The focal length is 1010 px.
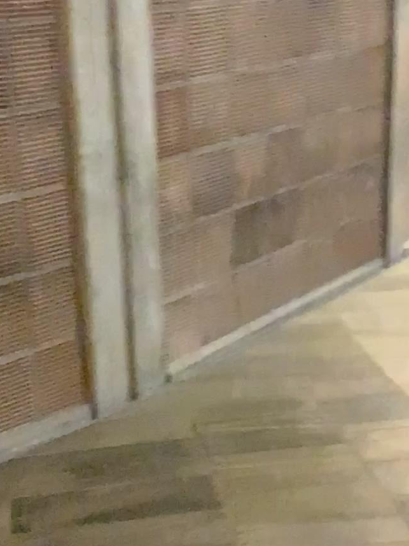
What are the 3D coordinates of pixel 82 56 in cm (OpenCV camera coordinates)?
(-37, -66, 309)

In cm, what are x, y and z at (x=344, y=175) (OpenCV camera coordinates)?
(61, -43, 449)

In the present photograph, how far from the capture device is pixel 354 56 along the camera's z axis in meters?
4.38

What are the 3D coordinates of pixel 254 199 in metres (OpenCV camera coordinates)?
(0.19, -0.28, 3.92)

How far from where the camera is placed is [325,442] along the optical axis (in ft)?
10.5

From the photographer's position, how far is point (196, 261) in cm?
369

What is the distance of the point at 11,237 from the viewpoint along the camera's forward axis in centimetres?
304

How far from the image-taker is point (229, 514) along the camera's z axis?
111 inches

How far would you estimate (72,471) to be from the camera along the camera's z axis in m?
3.06

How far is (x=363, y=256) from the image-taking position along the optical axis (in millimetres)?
4787

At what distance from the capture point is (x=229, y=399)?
3530 mm

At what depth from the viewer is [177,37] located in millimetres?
3403
